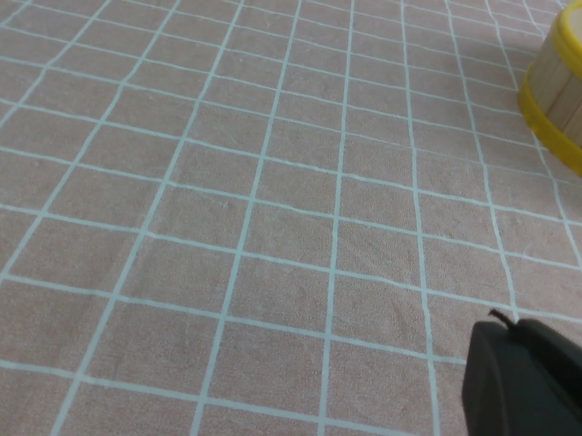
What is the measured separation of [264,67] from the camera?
16.53 inches

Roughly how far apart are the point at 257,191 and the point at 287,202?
1.8 centimetres

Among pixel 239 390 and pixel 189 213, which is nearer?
pixel 239 390

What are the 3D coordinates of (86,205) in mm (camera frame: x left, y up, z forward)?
(103, 6, 279)

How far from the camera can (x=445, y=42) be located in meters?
0.52

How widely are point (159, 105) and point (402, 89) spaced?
0.20 metres

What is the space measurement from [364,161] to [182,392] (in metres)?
0.20

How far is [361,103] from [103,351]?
0.27 m

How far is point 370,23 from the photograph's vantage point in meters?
0.52

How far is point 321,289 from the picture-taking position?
270 millimetres

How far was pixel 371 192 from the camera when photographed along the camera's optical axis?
335 mm

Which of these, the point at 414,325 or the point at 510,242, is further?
the point at 510,242

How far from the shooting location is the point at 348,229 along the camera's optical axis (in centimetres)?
30.5

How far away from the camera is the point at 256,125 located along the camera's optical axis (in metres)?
0.36

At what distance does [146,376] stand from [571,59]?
351 millimetres

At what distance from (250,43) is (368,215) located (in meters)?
0.20

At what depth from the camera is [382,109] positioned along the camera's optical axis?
411 mm

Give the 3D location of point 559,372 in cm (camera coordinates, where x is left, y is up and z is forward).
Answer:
(-4.7, -2.7, 9.5)

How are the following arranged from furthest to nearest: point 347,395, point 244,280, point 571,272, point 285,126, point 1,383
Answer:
1. point 285,126
2. point 571,272
3. point 244,280
4. point 347,395
5. point 1,383

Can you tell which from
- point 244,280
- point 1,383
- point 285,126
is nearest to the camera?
point 1,383

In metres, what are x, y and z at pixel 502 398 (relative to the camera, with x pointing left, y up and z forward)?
(-0.034, -0.029, 0.089)

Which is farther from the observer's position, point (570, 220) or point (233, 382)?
point (570, 220)

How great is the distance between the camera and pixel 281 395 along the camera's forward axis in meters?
0.23
